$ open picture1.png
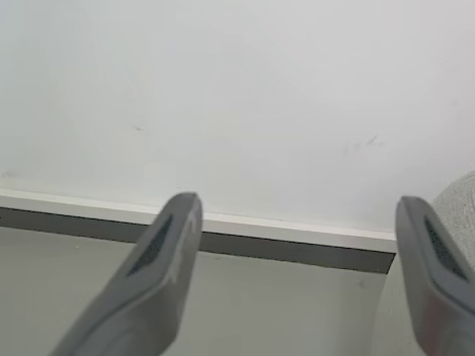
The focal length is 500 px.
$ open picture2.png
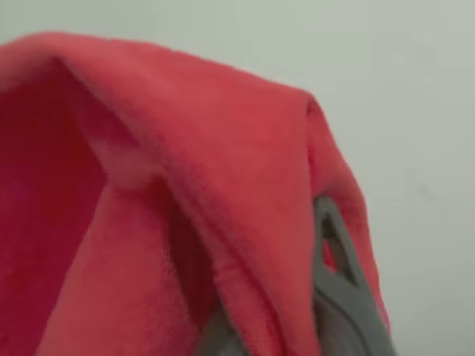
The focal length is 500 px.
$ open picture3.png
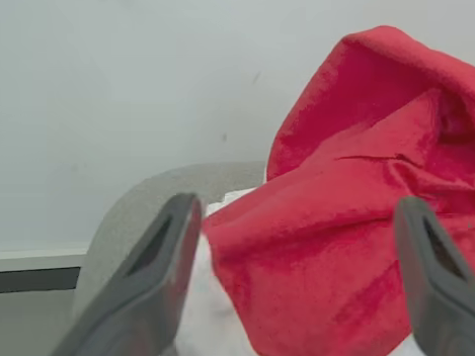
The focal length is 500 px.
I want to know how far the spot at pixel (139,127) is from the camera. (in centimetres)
67.1 cm
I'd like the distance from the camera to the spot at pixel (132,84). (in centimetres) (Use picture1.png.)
63.6 cm
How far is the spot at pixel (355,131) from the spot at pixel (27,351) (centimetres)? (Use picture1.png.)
47.8 cm
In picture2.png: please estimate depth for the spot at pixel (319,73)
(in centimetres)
60.6 cm
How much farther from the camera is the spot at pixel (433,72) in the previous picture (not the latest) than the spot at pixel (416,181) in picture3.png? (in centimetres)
36.2 cm
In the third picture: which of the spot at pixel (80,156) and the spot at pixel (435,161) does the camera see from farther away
the spot at pixel (80,156)
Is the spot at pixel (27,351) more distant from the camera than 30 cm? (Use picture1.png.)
yes
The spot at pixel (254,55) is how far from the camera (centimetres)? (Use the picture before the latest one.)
62.2 cm
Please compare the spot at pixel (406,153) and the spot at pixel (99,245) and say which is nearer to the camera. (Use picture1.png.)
the spot at pixel (406,153)
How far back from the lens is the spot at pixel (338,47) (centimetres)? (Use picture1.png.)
55.1 cm
